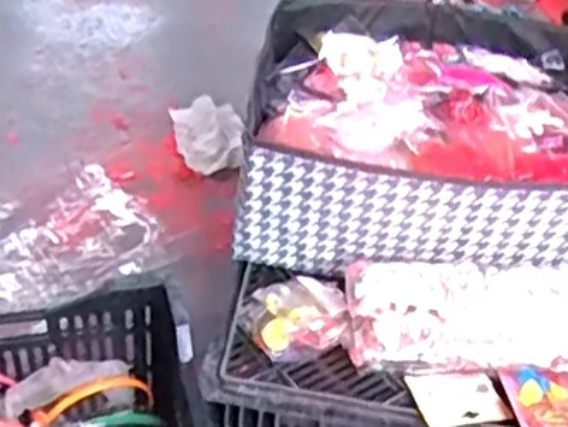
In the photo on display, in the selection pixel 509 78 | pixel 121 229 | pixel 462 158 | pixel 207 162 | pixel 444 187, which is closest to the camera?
pixel 444 187

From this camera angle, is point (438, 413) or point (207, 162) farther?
point (207, 162)

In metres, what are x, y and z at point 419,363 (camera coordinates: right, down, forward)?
(0.128, 0.142, 0.799)

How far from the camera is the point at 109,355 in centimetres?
85.8

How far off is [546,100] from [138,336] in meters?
0.510

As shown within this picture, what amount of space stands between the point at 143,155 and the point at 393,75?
59.7 centimetres

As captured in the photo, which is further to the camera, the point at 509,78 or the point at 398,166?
the point at 509,78

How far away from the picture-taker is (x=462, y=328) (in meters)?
0.783

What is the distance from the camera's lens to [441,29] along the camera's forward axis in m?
1.093

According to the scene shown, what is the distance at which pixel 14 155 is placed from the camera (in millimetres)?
1387

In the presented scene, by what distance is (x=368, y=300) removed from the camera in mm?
789

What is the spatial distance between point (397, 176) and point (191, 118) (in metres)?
0.788

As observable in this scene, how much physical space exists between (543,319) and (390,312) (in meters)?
0.143

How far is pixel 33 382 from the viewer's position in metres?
0.813

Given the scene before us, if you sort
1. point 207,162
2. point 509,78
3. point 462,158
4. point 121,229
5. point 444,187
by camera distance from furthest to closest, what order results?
point 207,162
point 121,229
point 509,78
point 462,158
point 444,187

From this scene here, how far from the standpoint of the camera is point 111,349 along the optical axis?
85.4 centimetres

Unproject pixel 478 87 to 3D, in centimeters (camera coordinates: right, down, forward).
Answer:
(21.2, -13.8, 92.8)

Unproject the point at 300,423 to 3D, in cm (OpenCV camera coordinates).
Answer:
(1.6, 20.4, 82.0)

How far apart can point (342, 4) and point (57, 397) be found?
0.568m

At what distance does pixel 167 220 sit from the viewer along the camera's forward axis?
4.189 feet

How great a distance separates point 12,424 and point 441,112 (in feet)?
1.757

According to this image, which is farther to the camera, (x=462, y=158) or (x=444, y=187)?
(x=462, y=158)

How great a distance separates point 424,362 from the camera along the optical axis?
79.4cm
